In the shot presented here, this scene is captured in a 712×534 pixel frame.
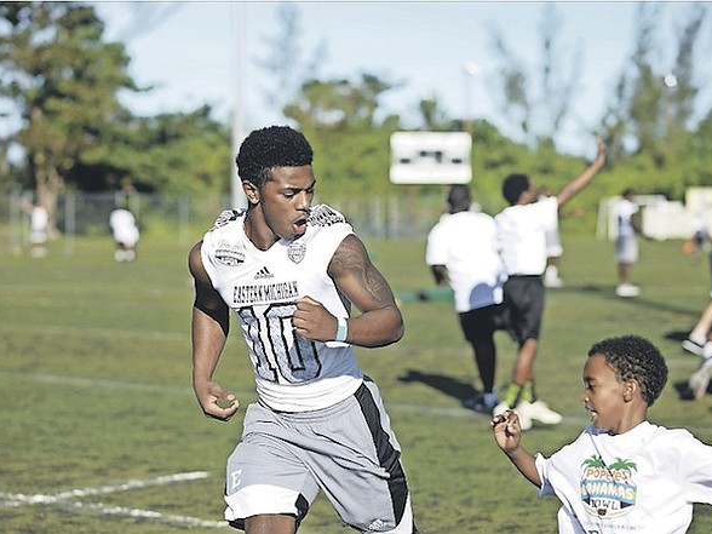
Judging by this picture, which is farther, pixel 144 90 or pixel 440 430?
pixel 144 90

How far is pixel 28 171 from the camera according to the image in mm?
66241

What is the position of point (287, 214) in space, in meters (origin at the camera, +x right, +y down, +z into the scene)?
(-0.26, -0.20, 5.33)

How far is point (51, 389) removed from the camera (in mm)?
13792

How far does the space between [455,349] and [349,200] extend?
162ft

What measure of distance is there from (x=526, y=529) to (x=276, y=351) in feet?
9.10

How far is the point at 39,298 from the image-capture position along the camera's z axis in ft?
86.6

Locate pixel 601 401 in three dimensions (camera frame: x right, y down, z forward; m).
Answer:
(0.83, 0.45, 4.77)

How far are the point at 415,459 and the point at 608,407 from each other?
516 centimetres

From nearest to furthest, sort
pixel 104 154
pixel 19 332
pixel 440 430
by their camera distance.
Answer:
pixel 440 430
pixel 19 332
pixel 104 154

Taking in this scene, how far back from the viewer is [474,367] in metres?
15.0

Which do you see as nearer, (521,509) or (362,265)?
(362,265)

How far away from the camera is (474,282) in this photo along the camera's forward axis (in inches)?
468

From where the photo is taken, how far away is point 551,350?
16242 mm

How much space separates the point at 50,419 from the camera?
11790mm

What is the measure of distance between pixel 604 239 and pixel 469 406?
54.9 m

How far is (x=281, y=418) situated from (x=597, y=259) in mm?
35735

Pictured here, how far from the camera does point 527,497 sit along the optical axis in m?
8.60

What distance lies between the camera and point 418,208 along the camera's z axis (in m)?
65.8

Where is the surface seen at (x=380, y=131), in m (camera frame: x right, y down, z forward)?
(1.30, -7.10, 73.93)

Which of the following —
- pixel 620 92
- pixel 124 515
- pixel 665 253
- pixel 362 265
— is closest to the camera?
pixel 362 265

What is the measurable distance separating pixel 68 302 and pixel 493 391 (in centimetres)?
1467

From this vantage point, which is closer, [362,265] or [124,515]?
[362,265]
